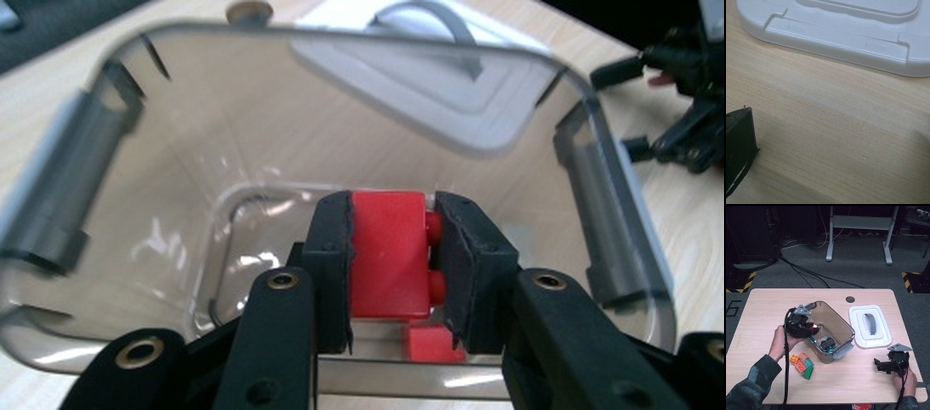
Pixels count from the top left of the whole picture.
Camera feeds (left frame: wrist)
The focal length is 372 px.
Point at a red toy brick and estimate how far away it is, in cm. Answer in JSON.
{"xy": [390, 255], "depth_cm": 9.7}
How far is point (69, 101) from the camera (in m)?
0.181
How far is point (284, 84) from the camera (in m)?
0.217
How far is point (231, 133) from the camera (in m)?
0.249
